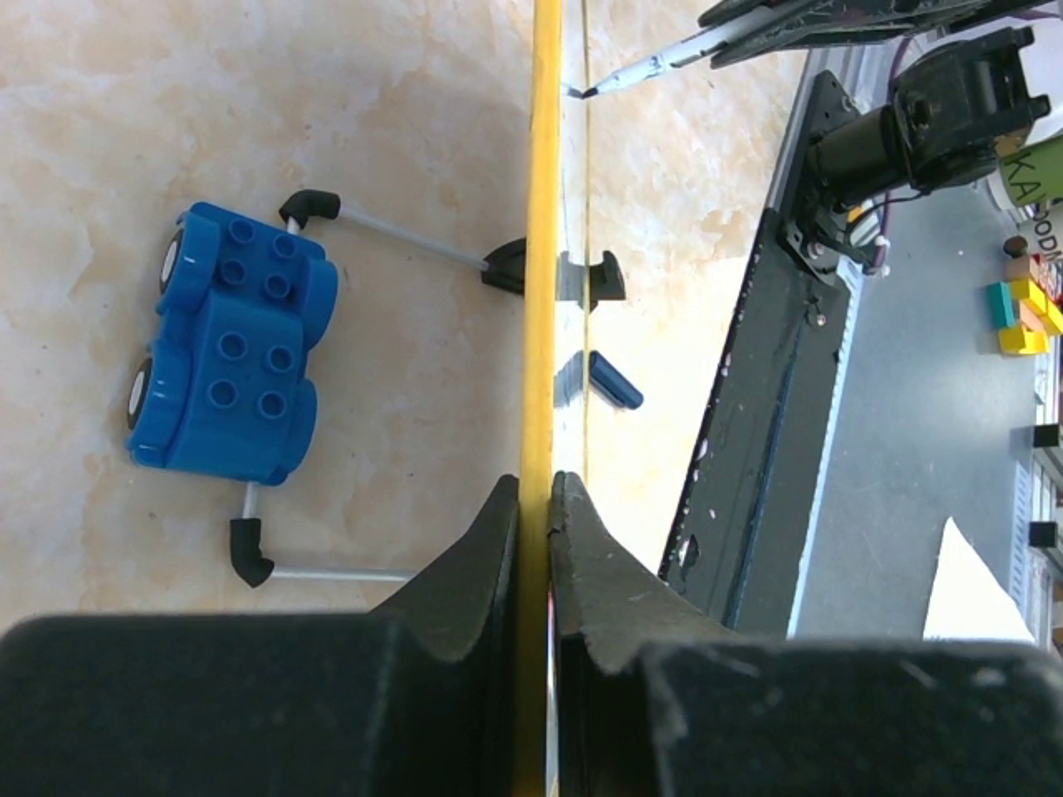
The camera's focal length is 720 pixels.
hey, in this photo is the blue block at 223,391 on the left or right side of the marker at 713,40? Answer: Left
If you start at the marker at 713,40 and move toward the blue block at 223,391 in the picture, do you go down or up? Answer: Down
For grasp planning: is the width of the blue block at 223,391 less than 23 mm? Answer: No
